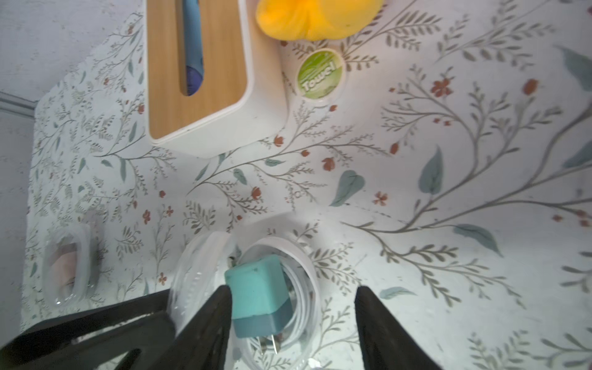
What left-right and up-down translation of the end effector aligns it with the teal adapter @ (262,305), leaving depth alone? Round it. left: 2 centimeters, then down: 4 centimeters
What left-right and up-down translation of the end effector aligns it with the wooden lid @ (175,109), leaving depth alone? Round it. left: 11 centimeters, then up: 6 centimeters
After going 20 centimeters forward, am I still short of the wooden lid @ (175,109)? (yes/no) no
